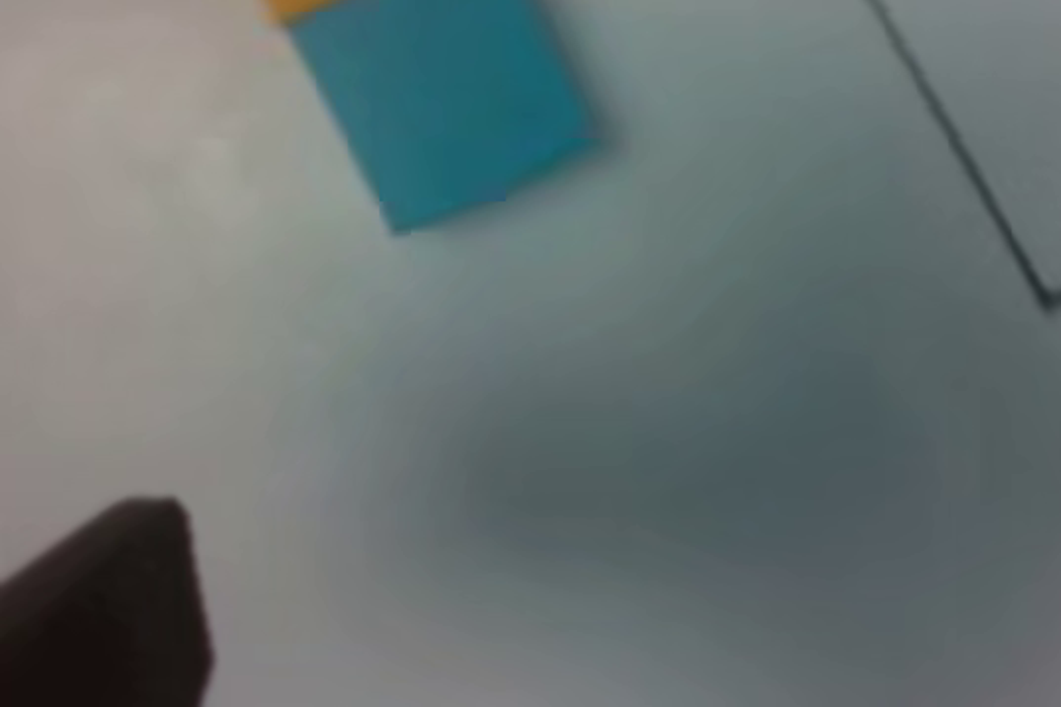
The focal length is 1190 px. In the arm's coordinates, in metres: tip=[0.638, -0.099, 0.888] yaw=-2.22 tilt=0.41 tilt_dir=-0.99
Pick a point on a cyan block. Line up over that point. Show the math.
Cyan block: pixel (437, 64)
Spot straight below the gripper: (572, 399)
Offset right in the picture ≈ -0.024 m
Offset up in the picture ≈ 0.062 m
Picture right, in the arm's axes = (cos(yaw), sin(yaw)) = (cos(-2.22), sin(-2.22)) = (-0.605, -0.797)
Picture up, in the arm's axes = (-sin(yaw), cos(yaw)) = (0.797, -0.605)
Move = offset right × picture right + offset up × picture up = -0.024 × (-0.605, -0.797) + 0.062 × (0.797, -0.605) = (0.064, -0.018) m
Target = tip + move = (0.638, -0.099) + (0.064, -0.018) = (0.702, -0.117) m
Length of the move = √(0.064² + (-0.018)²) = 0.066 m
Lined up before the move (within 0.02 m)? 0.066 ≥ 0.02, so no
